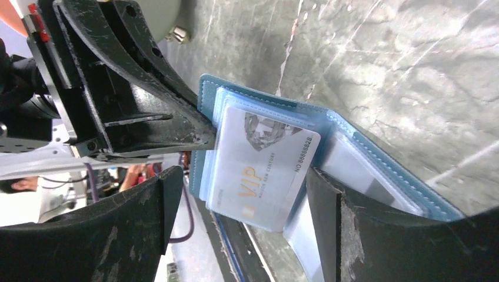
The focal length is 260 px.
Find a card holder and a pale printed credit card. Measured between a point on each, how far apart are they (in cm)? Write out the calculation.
Card holder: pixel (351, 158), depth ≈ 12.9 cm
Pale printed credit card: pixel (265, 148), depth ≈ 14.7 cm
Gap across the image ≈ 4.2 cm
Depth gap = 14.7 - 12.9 = 1.8 cm
Total distance = √(gap across the image² + depth gap²) = √(4.2² + 1.8²) = 4.6 cm
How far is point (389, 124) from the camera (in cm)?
11.5
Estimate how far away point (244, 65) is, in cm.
24.3
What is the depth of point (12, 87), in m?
0.195
